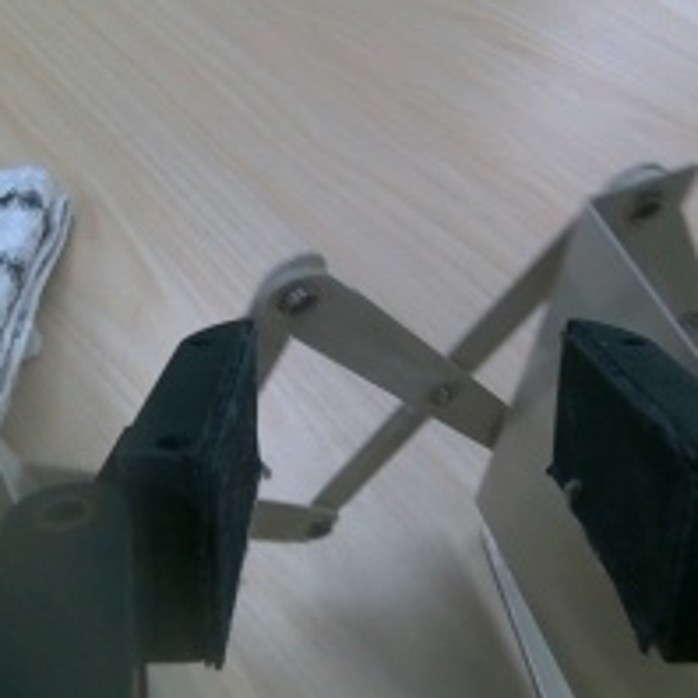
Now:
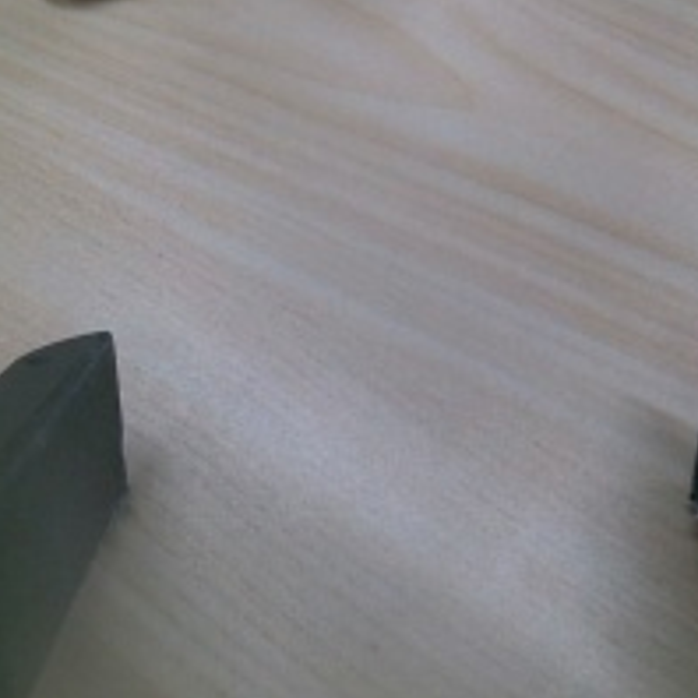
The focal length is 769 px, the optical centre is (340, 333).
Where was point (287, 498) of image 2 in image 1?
out of view
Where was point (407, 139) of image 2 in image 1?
out of view
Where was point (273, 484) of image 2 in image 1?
out of view
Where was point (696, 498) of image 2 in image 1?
on the gripper
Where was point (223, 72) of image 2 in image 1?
out of view
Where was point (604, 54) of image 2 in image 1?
out of view
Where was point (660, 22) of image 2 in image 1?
out of view
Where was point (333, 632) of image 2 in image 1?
out of view
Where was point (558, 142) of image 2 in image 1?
out of view
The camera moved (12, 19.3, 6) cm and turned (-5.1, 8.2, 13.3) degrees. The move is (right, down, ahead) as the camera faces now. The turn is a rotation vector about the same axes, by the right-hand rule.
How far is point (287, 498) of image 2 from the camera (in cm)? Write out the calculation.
Same point in image 1: out of view, so can't triangulate
Depth by eye: about 10.3 cm
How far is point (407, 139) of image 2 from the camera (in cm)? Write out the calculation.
Same point in image 1: out of view, so can't triangulate
Depth by eye: about 13.4 cm
